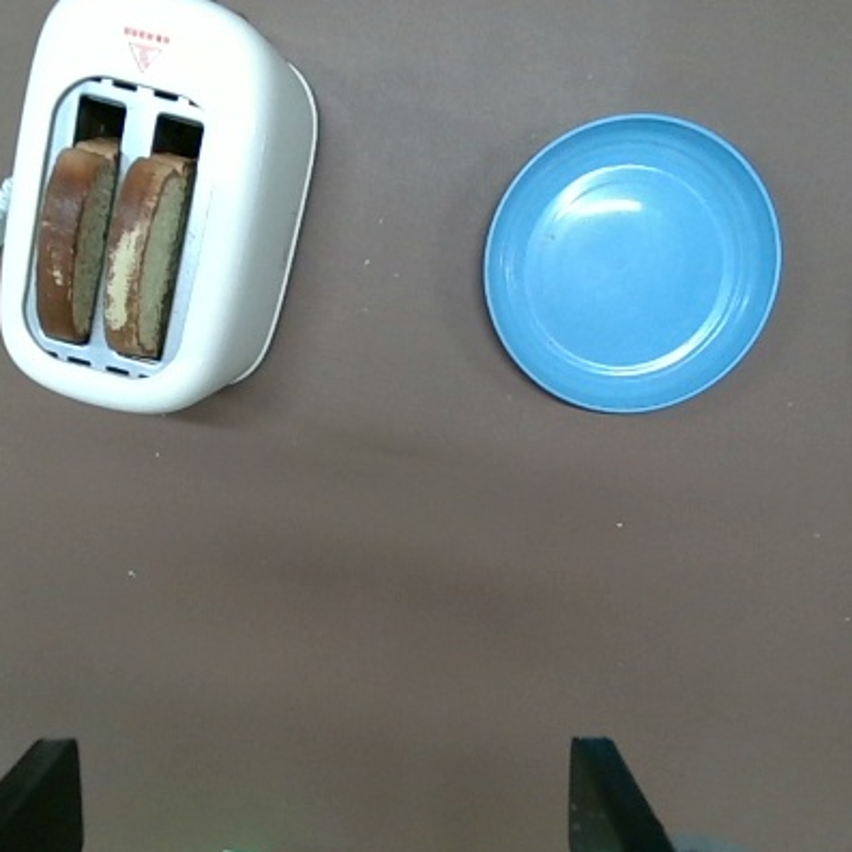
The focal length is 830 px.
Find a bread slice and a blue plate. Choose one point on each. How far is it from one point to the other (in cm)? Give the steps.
Bread slice: at (155, 189), depth ≈ 40.6 cm
Blue plate: at (634, 239), depth ≈ 57.3 cm
Offset across the image ≈ 28.6 cm
Depth offset = 57.3 - 40.6 = 16.7 cm
Straight-line distance = √(offset across the image² + depth offset²) = √(28.6² + 16.7²) = 33.1 cm
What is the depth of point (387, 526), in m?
0.640
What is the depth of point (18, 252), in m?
0.449
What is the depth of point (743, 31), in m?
0.548
